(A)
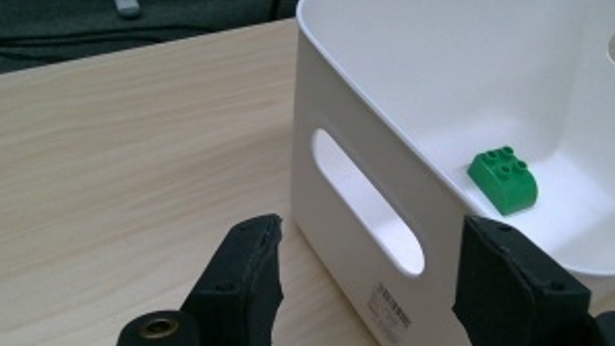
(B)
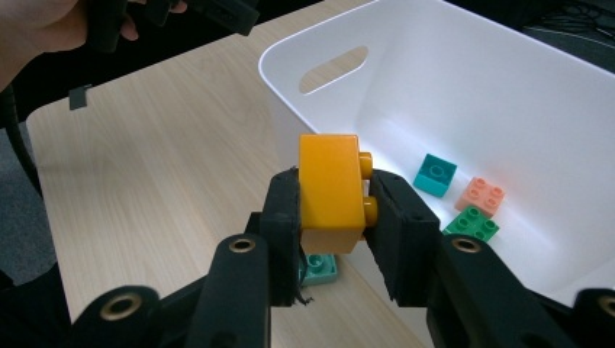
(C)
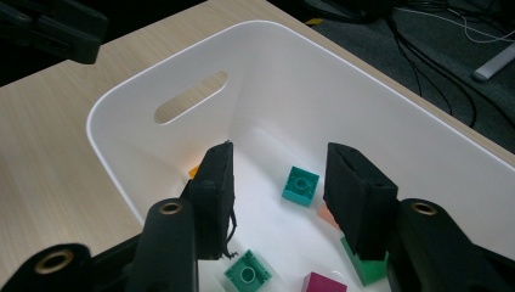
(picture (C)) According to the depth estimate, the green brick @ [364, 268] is 248 mm from the camera.
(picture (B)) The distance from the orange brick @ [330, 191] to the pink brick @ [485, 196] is 257 mm.
